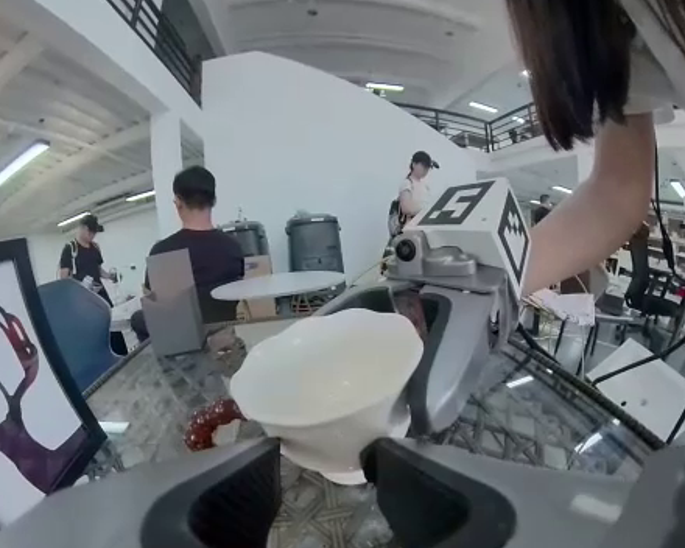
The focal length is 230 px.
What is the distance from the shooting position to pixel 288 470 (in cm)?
13.0

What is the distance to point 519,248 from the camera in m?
0.15

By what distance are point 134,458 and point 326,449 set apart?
0.21 meters

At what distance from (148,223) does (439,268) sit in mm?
5688

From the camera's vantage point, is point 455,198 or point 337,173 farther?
point 337,173

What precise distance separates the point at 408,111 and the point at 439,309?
5.43m

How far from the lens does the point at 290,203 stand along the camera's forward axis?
2834mm

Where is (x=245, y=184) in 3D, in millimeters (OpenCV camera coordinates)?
(-1154, -1123, 2717)

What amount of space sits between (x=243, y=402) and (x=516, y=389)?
11.24 inches

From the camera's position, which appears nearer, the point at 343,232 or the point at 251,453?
the point at 251,453

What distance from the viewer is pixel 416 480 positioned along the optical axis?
0.06 metres

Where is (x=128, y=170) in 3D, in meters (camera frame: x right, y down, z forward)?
(-3.476, -1.925, 3.011)

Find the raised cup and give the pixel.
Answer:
(327, 388)

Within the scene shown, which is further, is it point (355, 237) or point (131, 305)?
point (355, 237)

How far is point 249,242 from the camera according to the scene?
7.845 feet

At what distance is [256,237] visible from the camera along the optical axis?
95.70 inches

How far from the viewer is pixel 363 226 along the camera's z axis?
3039 mm

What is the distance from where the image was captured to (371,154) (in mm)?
2961
